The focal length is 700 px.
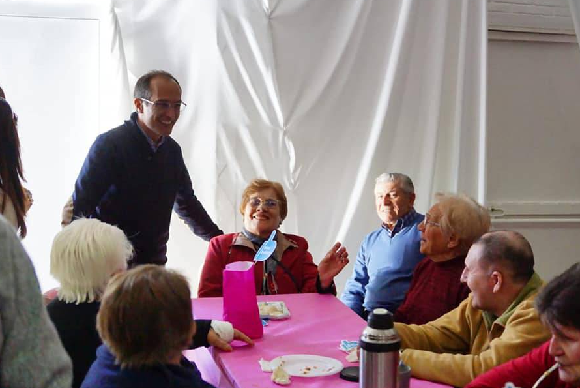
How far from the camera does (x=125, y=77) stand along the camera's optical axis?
3638mm

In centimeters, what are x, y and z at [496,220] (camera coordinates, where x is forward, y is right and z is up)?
(450, 133, -17)

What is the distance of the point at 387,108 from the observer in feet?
13.3

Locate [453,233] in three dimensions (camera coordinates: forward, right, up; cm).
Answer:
(269, 63, -15)

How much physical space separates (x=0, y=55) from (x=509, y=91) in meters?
3.05

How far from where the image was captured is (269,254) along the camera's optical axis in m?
2.51

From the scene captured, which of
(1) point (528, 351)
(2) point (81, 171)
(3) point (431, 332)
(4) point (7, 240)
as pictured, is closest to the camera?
(4) point (7, 240)

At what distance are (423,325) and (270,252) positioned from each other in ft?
1.95

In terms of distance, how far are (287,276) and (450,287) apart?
2.74 feet

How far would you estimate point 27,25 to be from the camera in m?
3.66

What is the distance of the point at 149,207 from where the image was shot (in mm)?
3156

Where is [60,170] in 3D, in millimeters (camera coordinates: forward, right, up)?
(3752, -1233, 126)

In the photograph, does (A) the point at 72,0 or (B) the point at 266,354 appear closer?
(B) the point at 266,354

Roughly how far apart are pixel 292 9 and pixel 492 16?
136cm

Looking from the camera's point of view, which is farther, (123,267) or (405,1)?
(405,1)

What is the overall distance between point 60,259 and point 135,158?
110 cm

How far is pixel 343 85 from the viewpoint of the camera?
4018 millimetres

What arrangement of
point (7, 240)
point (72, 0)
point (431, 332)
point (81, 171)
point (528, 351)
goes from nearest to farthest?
point (7, 240)
point (528, 351)
point (431, 332)
point (81, 171)
point (72, 0)

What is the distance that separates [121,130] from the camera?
311 cm

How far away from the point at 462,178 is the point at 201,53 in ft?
5.46

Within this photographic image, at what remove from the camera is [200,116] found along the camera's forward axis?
12.5ft

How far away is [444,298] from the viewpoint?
259 cm

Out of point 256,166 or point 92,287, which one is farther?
point 256,166
